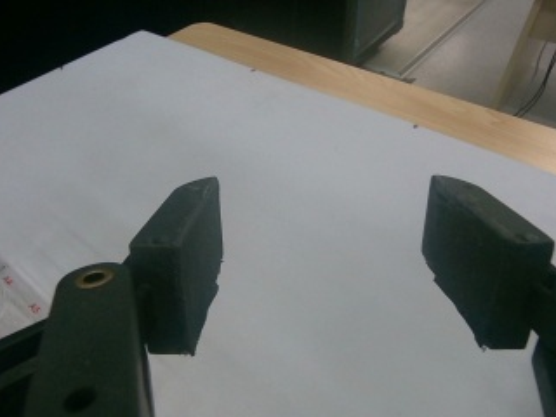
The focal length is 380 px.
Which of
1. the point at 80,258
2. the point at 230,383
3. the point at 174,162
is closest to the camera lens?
the point at 230,383

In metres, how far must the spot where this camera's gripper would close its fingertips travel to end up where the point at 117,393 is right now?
0.074

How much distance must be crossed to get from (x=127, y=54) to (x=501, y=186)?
44.8 cm

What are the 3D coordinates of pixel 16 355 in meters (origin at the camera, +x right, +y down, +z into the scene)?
(-0.043, 0.024, 0.064)

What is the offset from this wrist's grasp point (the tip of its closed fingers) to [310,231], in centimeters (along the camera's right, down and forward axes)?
(0.9, 1.1, 16.6)

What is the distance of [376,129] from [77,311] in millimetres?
331

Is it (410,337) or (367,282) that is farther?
(367,282)

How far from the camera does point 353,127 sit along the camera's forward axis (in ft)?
1.173

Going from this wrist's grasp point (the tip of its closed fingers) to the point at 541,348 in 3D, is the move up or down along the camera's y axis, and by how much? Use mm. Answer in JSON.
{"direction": "down", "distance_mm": 21}

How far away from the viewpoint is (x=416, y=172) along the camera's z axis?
1.023 feet

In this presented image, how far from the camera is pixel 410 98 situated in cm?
42.3

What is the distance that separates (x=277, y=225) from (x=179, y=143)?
137 millimetres

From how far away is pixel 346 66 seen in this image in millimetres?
477

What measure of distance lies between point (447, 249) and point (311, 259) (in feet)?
0.568

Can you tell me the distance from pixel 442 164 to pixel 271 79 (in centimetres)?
21.2

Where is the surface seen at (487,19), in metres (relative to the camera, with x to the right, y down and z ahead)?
(1.207, -1.087, 2.101)

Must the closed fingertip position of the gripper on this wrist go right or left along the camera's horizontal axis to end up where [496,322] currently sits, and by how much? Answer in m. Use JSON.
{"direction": "right", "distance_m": 0.031}

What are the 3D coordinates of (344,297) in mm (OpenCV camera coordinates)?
(43, 57, 240)

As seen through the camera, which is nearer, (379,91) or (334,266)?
(334,266)

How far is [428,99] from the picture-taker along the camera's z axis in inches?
16.49

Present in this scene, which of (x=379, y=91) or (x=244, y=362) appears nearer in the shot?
(x=244, y=362)

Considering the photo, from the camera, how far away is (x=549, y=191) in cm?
28.9

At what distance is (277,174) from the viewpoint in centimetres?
32.1

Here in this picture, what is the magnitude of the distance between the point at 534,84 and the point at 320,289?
181.1 centimetres

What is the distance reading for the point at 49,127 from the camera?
38.3 cm

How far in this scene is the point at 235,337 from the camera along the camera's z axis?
227 millimetres

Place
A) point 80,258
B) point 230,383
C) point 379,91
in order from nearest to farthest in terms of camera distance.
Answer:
point 230,383
point 80,258
point 379,91
